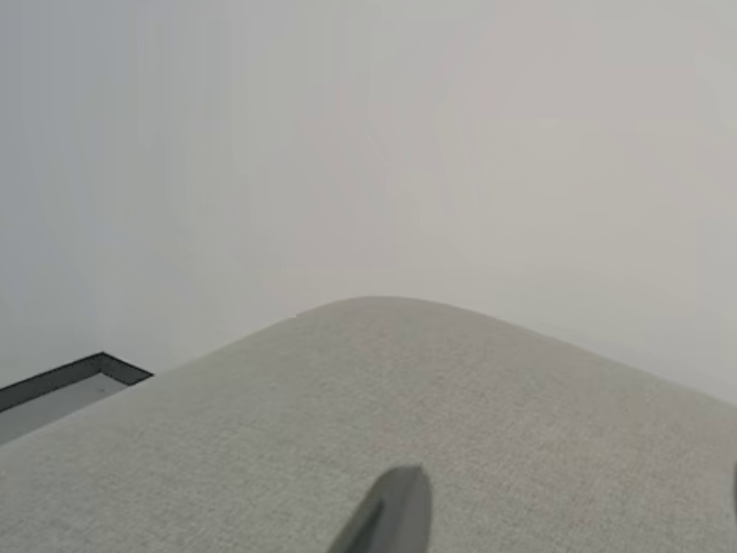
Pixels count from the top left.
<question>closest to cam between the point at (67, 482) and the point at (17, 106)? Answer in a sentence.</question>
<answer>The point at (67, 482) is in front.</answer>
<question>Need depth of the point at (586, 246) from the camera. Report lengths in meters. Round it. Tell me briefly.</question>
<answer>0.69 m.</answer>
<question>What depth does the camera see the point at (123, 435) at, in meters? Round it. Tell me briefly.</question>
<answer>Estimated at 0.38 m.</answer>
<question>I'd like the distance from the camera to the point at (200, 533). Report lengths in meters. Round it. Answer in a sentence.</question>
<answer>It's roughly 0.32 m from the lens.</answer>
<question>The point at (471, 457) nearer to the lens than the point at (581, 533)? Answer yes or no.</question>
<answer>no</answer>
